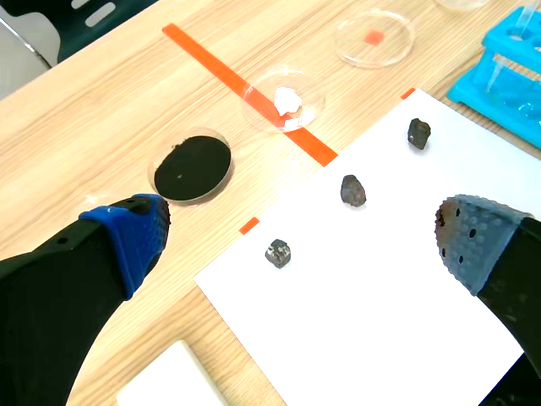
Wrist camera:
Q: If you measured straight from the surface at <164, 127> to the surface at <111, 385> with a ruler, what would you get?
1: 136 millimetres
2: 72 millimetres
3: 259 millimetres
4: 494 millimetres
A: 3
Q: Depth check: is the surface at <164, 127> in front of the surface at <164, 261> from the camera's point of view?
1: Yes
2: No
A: 2
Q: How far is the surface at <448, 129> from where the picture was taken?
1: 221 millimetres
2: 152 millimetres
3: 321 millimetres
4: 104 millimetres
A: 3
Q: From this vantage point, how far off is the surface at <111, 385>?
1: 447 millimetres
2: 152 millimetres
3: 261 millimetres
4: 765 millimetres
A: 3
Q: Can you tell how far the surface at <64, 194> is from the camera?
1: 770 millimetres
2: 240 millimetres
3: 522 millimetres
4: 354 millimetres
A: 4
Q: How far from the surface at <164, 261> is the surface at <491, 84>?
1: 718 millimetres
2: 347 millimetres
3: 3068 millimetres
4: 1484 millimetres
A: 2
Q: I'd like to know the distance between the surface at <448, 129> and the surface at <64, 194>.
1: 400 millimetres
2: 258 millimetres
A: 1
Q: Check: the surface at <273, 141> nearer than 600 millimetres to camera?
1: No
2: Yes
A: 2
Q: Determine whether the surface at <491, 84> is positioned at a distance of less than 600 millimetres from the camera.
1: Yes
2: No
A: 1
